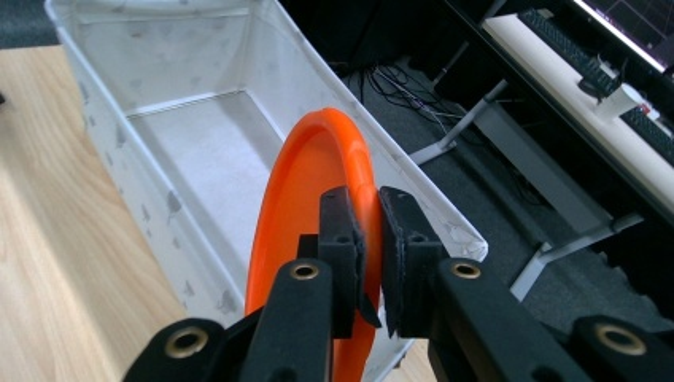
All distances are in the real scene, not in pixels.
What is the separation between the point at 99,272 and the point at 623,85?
4.624 ft

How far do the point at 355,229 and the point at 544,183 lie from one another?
185.5 centimetres

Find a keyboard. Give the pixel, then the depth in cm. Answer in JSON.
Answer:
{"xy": [563, 43], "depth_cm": 128.5}

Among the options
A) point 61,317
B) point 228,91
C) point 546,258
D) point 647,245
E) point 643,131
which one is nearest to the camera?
point 61,317

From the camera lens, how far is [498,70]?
103.6 centimetres

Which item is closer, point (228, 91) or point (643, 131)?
point (228, 91)

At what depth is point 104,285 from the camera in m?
0.397

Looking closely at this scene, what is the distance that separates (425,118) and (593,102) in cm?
101.4

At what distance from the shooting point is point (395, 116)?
1.992 metres

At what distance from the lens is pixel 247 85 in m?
0.624

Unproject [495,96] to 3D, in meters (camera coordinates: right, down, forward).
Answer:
(0.761, -0.452, 1.650)

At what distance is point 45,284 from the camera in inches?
14.83

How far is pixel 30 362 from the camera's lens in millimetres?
341

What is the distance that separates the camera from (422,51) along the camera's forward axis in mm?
2212

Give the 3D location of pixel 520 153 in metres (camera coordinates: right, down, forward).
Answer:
(0.892, -0.180, 1.666)

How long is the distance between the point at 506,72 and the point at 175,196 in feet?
3.407

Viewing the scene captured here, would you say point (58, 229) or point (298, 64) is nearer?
point (58, 229)

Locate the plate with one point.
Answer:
(306, 191)

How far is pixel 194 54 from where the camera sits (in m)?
0.514
